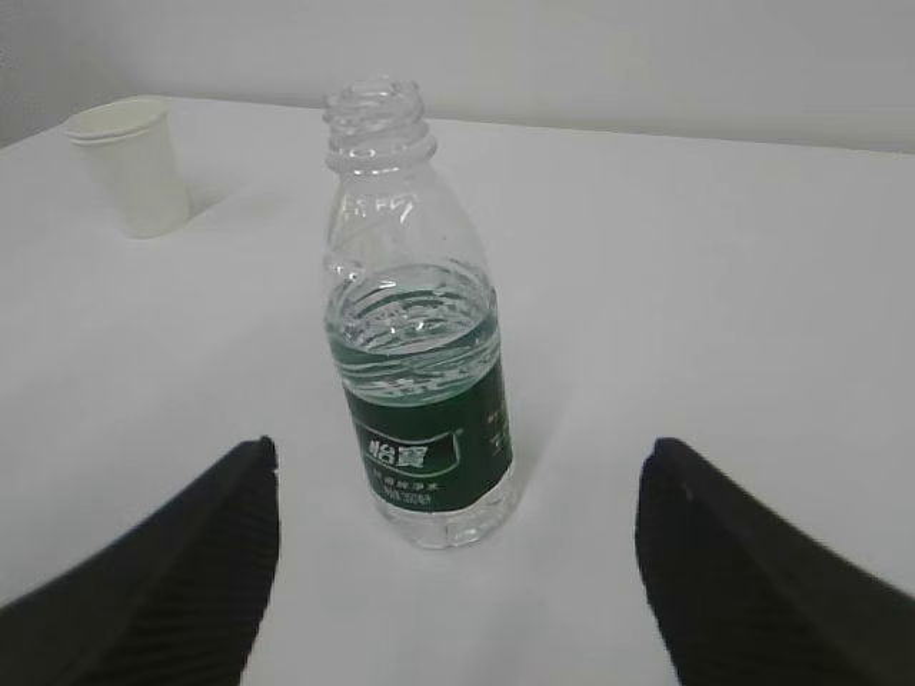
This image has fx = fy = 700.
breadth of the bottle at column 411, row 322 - 2.2 inches
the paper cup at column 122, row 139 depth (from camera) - 19.5 inches
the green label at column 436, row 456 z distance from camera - 9.5 inches
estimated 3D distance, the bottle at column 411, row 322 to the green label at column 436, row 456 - 2.1 inches
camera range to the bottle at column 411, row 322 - 8.6 inches
